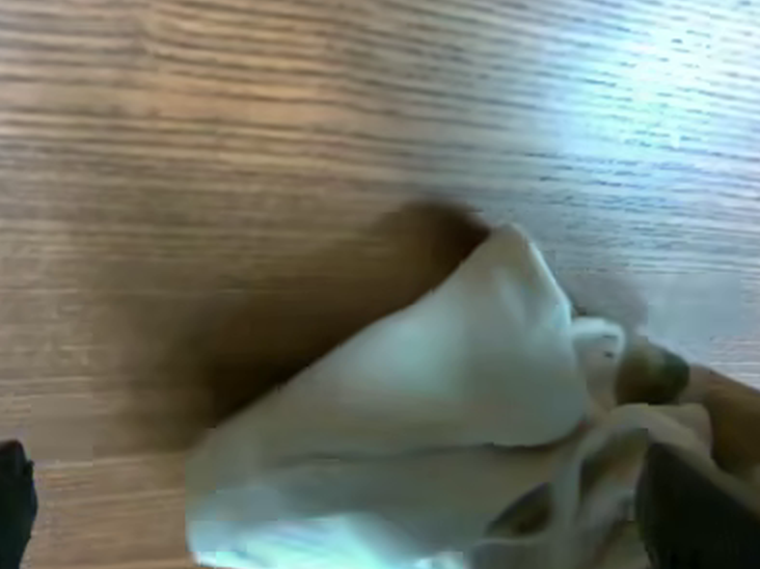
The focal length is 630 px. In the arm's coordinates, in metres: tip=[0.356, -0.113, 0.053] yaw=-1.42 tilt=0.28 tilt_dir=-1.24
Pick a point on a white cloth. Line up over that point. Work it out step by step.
White cloth: pixel (359, 481)
Where the gripper would land: (263, 287)
Offset right in the picture ≈ 0.014 m
Offset up in the picture ≈ -0.034 m
Picture right, in the arm's axes = (cos(yaw), sin(yaw)) = (cos(-1.42), sin(-1.42)) = (0.150, -0.989)
Picture up, in the arm's axes = (-sin(yaw), cos(yaw)) = (0.989, 0.150)
Move = offset right × picture right + offset up × picture up = 0.014 × (0.150, -0.989) + (-0.034) × (0.989, 0.150) = (-0.032, -0.019) m
Goal = tip + move = (0.356, -0.113) + (-0.032, -0.019) = (0.324, -0.132) m
Distance to move = √((-0.032)² + (-0.019)²) = 0.037 m
Already lined up (within 0.02 m)? 0.037 ≥ 0.02, so no
